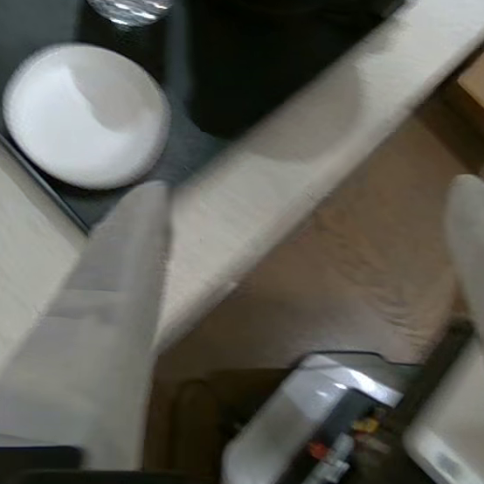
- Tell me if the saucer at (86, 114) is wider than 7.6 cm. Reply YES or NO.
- YES.
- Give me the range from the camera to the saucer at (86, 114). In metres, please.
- The depth is 0.408 m.
